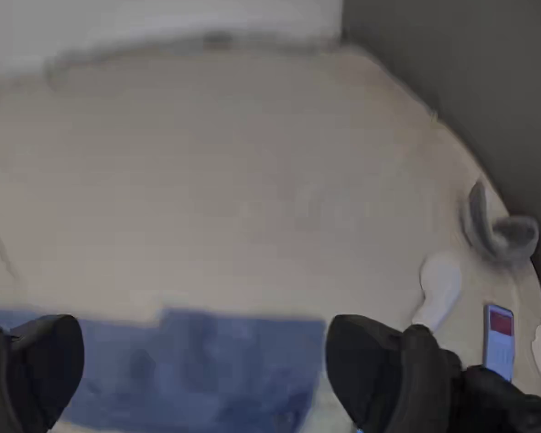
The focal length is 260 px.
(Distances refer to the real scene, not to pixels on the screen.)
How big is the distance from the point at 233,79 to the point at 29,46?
1.222m

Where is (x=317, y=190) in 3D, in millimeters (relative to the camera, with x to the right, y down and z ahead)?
(82, -44, 447)

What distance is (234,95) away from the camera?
2.102 ft

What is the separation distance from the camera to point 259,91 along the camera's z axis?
66.0cm

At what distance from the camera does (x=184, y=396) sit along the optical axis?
0.235m

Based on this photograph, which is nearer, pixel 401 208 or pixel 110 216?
pixel 110 216

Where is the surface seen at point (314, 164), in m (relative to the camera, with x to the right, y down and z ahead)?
(0.086, -0.097, 0.488)

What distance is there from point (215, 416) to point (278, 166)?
40.1cm

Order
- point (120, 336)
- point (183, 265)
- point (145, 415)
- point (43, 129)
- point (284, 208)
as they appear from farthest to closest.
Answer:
1. point (43, 129)
2. point (284, 208)
3. point (183, 265)
4. point (120, 336)
5. point (145, 415)

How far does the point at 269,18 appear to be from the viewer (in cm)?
100.6

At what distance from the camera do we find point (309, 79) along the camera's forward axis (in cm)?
73.2

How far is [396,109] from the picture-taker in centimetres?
67.0

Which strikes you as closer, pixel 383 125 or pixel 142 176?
pixel 142 176

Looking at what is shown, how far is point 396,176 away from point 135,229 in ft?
1.594

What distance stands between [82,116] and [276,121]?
21.63 inches

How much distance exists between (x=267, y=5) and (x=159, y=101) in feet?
2.639

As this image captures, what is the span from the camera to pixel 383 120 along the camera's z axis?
2.027ft

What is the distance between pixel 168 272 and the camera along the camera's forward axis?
0.332 meters

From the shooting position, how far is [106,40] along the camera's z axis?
889mm

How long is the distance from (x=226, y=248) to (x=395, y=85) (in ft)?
2.664

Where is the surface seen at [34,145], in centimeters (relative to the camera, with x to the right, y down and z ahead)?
(-62.9, -19.4, 48.1)

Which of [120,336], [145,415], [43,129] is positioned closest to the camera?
[145,415]

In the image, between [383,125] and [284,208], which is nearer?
[284,208]
